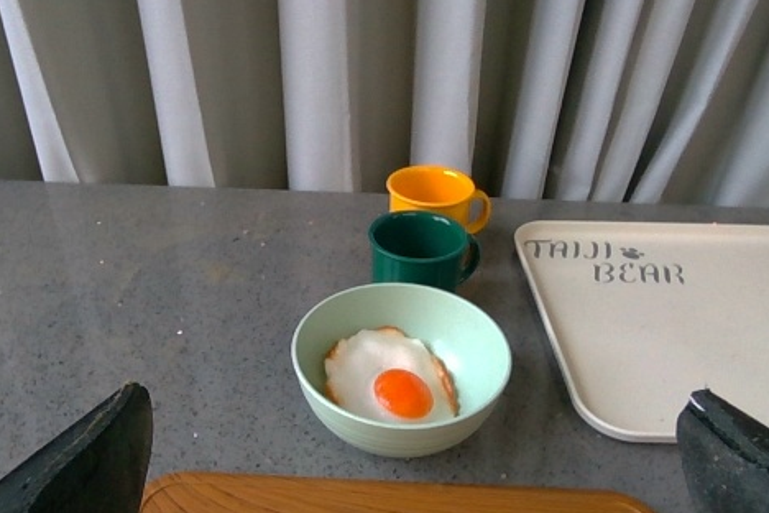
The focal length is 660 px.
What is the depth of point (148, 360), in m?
0.464
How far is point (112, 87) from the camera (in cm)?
67.7
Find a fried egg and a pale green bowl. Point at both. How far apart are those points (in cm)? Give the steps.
Fried egg: pixel (382, 374), depth ~ 41.3 cm
Pale green bowl: pixel (459, 332), depth ~ 43.6 cm
Offset across the image ~ 5.7 cm
Depth offset = 43.6 - 41.3 = 2.3 cm
Distance = sqrt(offset across the image**2 + depth offset**2) = sqrt(5.7**2 + 2.3**2) = 6.1 cm
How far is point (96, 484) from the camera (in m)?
0.081
